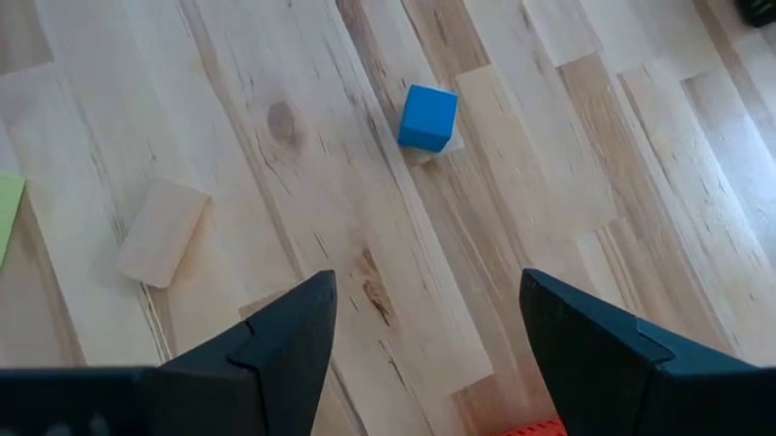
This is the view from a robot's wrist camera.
> Does the tan block at (x=160, y=233) lie within pixel columns width / 2 to width?
no
> Sorting by position in the frame with the lowest in the image listed first, which of the tan block at (x=160, y=233) or the blue cube at (x=427, y=118) comes first?
the tan block
> Suppose the blue cube at (x=427, y=118) gets carried past the tan block at (x=160, y=233) to its far side. Would it go right or left across the image?
left
